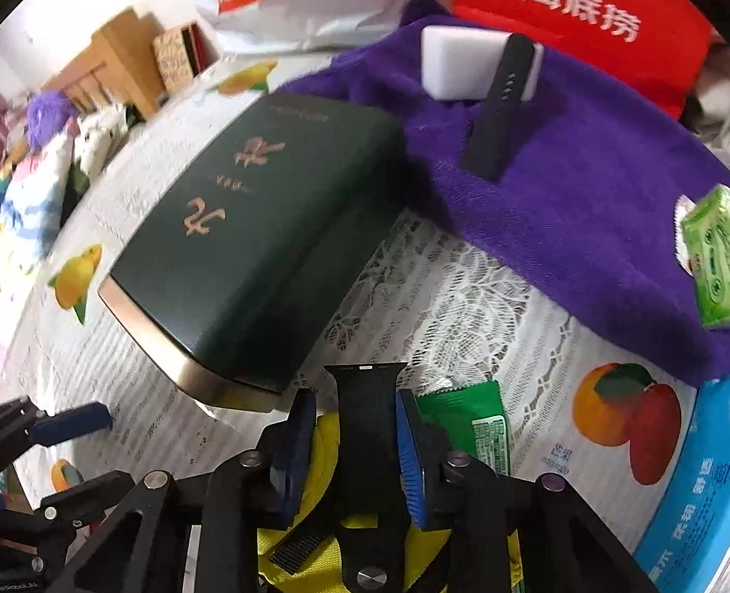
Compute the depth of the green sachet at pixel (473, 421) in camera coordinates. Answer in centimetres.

11.6 cm

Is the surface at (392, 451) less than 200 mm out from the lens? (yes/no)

yes

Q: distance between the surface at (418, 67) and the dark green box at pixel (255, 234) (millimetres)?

189 mm

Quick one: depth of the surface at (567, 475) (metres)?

0.104 m

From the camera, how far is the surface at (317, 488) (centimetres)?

8.5 cm

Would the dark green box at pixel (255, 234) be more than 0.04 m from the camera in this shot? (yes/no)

yes

